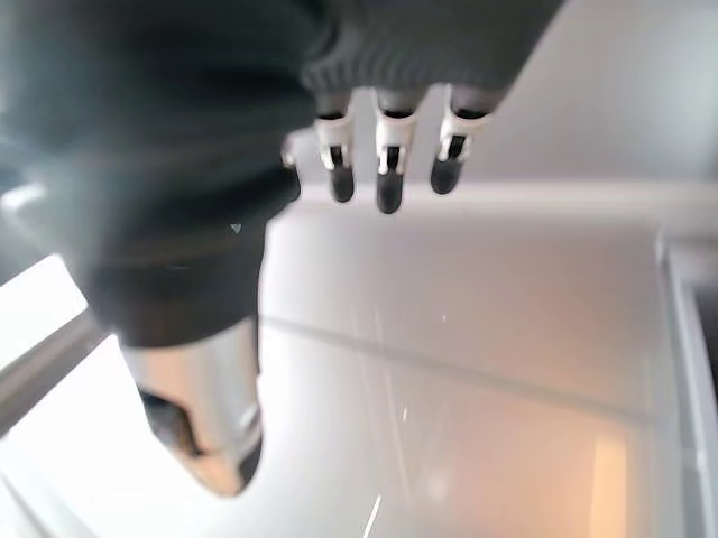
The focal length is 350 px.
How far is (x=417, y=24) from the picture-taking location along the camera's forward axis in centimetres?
6.4

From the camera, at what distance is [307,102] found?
61 mm

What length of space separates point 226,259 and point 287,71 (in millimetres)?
33

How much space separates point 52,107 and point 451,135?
0.145 meters

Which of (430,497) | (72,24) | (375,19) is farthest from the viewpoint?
(430,497)

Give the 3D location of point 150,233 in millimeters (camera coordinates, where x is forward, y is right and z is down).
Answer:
(57, -31, -8)

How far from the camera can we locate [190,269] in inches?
2.46

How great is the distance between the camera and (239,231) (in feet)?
0.206

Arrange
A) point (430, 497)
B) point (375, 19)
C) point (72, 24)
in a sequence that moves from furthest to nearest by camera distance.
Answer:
1. point (430, 497)
2. point (375, 19)
3. point (72, 24)

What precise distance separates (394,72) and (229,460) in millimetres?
95

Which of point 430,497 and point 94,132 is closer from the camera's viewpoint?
point 94,132

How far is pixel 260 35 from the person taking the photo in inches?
1.96

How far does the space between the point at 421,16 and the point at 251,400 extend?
0.284 feet

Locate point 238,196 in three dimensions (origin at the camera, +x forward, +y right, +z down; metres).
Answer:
(0.061, -0.018, -0.016)

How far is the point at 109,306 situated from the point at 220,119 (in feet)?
0.125

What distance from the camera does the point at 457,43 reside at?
7.0cm

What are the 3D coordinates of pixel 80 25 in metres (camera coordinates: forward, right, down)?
(0.042, -0.031, -0.031)

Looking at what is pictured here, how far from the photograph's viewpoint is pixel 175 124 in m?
0.050

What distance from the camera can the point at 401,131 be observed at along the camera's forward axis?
15.9 cm

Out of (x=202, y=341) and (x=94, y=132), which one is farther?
(x=202, y=341)

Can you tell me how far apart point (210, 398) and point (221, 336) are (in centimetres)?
1.5

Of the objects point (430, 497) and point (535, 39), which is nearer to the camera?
point (535, 39)

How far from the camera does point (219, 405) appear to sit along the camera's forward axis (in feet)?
0.256
